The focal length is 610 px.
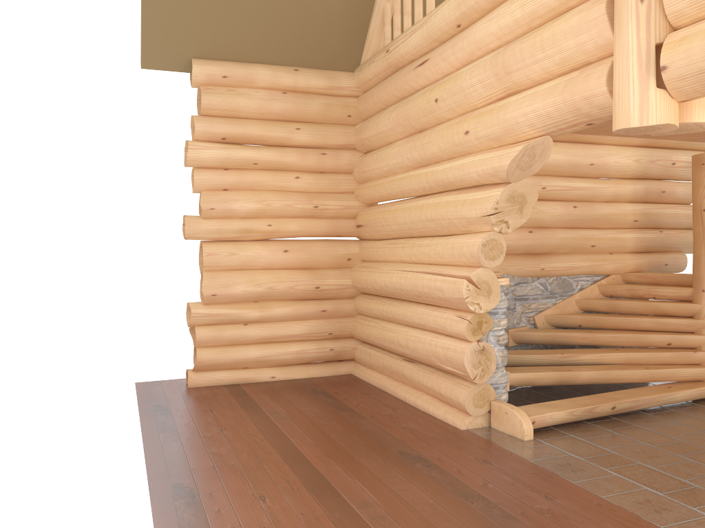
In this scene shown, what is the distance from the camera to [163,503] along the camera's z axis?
174 inches

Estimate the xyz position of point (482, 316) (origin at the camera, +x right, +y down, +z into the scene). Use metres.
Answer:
(1.31, 0.53, 6.14)

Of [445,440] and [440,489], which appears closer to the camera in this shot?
[440,489]

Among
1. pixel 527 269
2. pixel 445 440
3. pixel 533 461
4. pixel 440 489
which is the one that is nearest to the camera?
pixel 440 489

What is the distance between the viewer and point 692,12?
3721 mm

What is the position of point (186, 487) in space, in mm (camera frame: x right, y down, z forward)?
(-1281, 1729, 4724)

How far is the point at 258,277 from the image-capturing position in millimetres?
8399

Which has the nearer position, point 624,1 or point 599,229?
point 624,1

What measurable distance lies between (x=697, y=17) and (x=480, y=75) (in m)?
2.20

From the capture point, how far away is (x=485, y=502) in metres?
4.36

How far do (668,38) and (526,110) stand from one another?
54.0 inches

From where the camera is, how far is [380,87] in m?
8.03

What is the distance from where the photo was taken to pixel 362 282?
8.42 meters

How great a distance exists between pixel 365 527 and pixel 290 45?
6485 mm

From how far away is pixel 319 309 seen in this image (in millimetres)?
8735

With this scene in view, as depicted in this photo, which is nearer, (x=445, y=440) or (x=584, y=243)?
(x=445, y=440)

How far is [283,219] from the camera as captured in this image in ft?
28.2

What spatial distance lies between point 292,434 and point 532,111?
375cm

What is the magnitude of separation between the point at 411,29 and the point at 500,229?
2.80m

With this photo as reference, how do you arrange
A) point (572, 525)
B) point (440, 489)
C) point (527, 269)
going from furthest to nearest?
point (527, 269) → point (440, 489) → point (572, 525)

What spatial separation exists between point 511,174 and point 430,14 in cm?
236

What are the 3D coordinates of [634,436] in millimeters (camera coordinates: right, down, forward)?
(2683, 1648, 5811)

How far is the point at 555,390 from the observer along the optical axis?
7.71 meters
